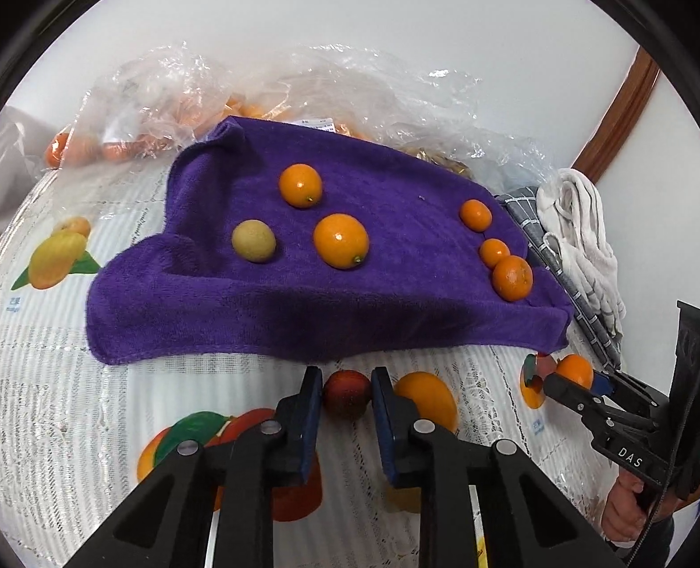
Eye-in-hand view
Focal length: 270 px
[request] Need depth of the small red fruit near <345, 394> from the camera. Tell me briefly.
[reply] Somewhere near 10.8 cm.
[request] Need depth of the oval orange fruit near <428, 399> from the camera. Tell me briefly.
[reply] Somewhere near 11.1 cm.
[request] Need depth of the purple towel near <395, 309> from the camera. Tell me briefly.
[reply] Somewhere near 12.8 cm.
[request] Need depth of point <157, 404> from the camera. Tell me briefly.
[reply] Somewhere near 8.9 cm.
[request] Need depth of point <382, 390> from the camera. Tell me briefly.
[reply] Somewhere near 9.6 cm.
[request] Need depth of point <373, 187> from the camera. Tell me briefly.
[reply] Somewhere near 26.4 cm.
